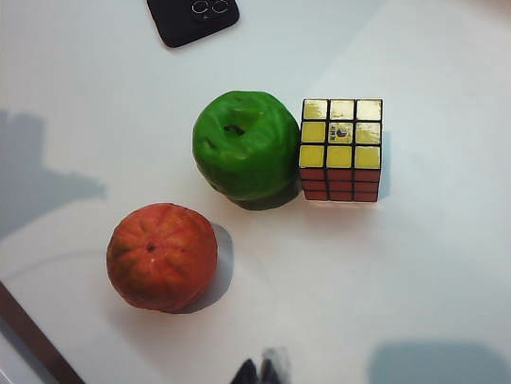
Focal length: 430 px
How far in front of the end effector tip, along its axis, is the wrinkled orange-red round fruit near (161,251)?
Around 5.8 inches.

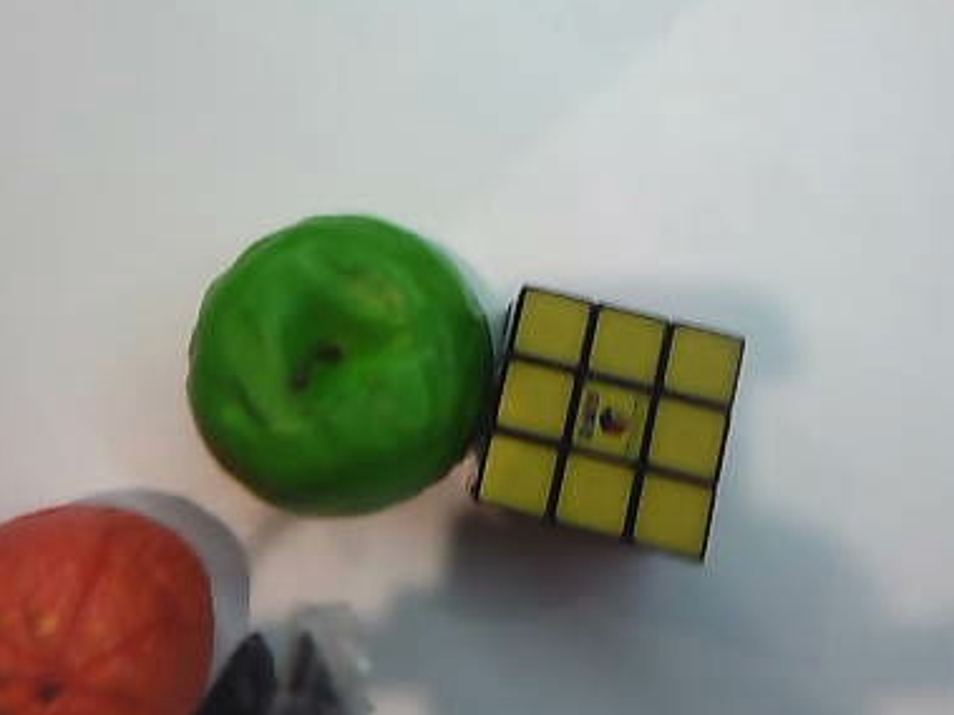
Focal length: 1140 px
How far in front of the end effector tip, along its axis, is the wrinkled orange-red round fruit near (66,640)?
Around 4.3 inches.

